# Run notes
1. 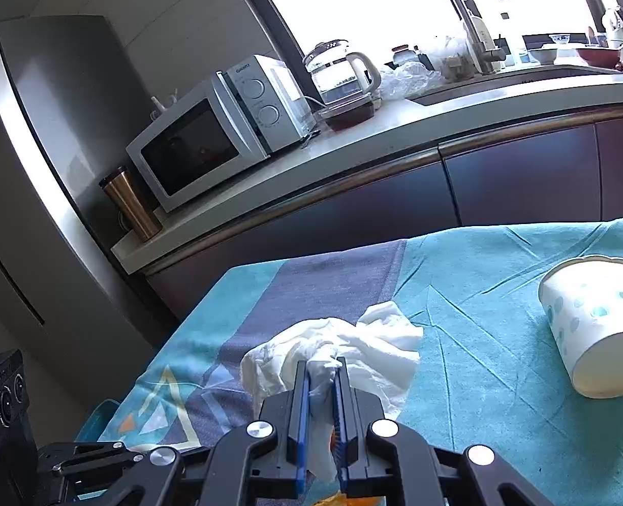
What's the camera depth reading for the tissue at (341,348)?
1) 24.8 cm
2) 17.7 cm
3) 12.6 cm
3)

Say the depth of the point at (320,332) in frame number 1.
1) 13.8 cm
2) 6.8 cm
1)

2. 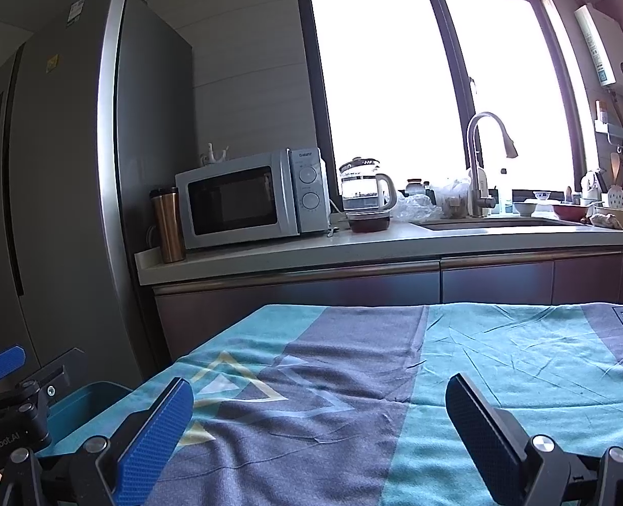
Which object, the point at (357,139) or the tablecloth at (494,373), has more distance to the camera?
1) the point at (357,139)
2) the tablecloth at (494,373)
1)

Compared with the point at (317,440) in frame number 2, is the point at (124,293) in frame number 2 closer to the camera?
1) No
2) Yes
1)

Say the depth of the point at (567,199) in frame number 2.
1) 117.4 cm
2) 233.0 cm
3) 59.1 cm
1)

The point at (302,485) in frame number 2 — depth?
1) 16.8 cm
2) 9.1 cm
1)

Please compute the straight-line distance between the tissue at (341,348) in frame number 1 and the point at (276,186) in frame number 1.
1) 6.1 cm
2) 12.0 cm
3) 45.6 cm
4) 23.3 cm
3)

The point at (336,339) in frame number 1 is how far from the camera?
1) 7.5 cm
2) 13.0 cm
2)

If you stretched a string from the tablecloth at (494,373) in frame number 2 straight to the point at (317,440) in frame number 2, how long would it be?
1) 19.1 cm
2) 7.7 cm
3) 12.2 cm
1)

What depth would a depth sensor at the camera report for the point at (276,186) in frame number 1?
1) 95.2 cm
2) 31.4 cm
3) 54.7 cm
3)

